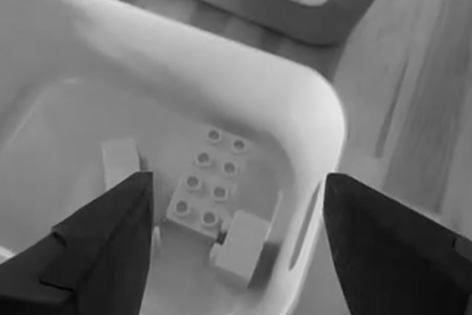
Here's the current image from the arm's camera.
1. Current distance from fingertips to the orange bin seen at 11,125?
23.2 cm.
